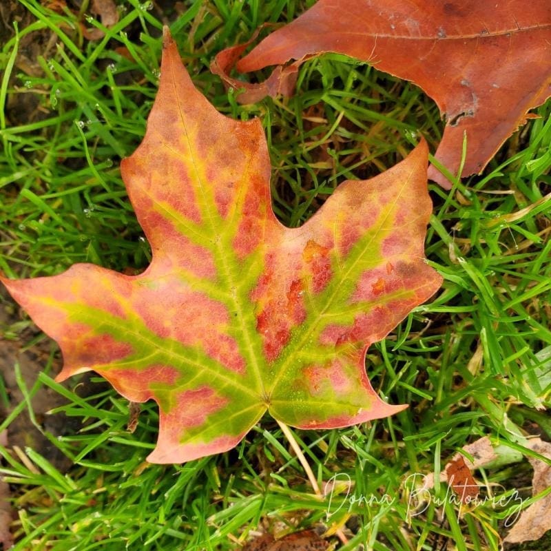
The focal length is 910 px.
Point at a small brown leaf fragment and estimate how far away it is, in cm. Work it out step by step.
Position in the image: (461, 480)
Edge pixels: (452, 460), (471, 501)
Span in pixels = √((471 - 452)² + (501 - 460)²) = 45 px
True span ≈ 1.1 cm
Depth = focal length × true span / span in pixels = 910 × 1.1 / 45 = 22.2 cm
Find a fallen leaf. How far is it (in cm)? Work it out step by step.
Position in the image: (472, 450)
Edge pixels: (421, 487), (493, 446)
Span in pixels = √((493 - 421)² + (487 - 446)²) = 83 px
True span ≈ 2.1 cm
Depth = focal length × true span / span in pixels = 910 × 2.1 / 83 = 23.0 cm
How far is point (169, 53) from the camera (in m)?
0.191
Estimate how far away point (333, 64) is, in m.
0.231
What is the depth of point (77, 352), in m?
0.197
